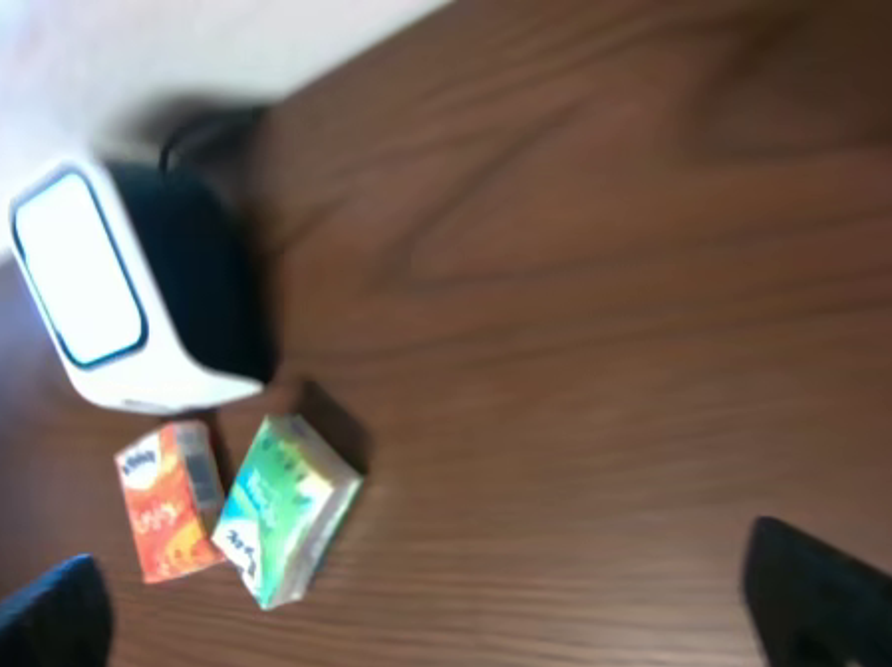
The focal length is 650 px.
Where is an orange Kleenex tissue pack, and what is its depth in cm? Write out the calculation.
Pixel: (169, 485)
Edges: (157, 431), (192, 571)
Size in the image = sqrt((192 - 157)^2 + (571 - 431)^2) = 144 px
Real size: about 7.5 cm
Depth = focal length * real size / size in the image = 650 * 7.5 / 144 = 33.9 cm
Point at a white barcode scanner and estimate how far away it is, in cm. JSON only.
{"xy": [130, 255], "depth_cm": 27.7}
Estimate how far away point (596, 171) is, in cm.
23.7
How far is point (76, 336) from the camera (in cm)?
30.5
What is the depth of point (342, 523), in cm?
30.2
